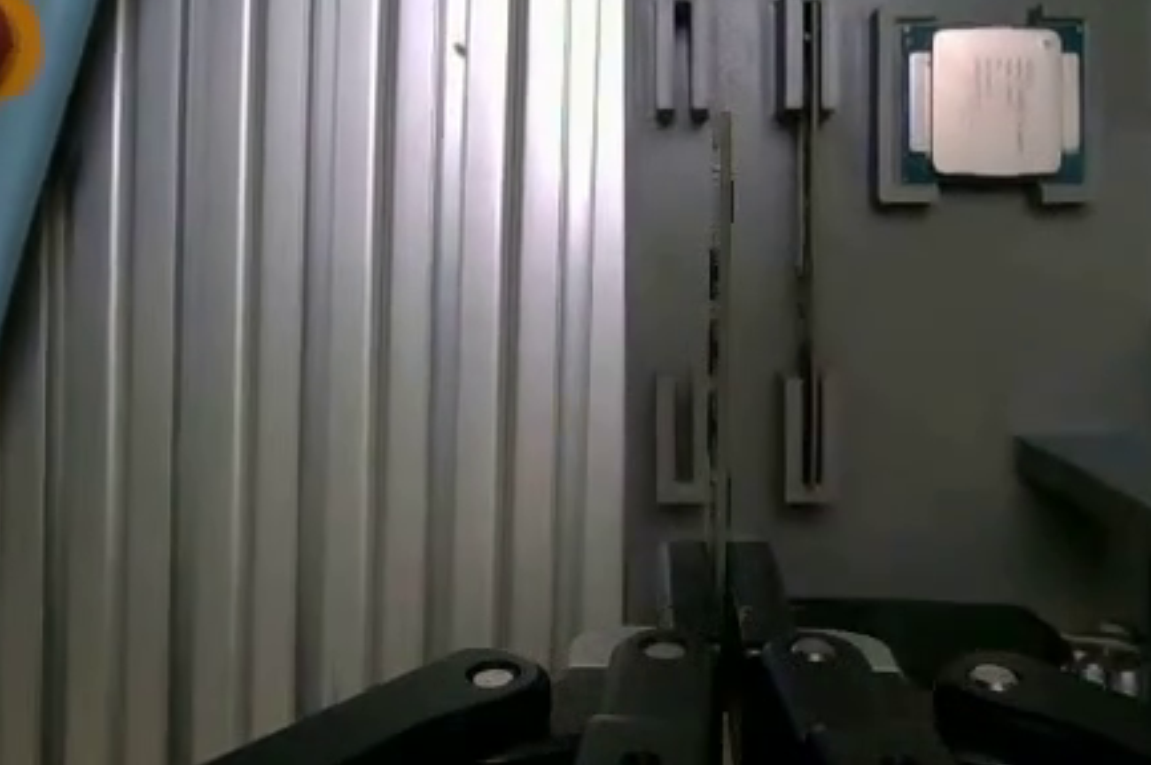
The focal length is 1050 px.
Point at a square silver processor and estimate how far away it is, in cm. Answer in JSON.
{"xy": [992, 112], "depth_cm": 29.8}
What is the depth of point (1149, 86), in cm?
31.1
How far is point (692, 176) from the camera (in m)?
0.313
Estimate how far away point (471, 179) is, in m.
0.322
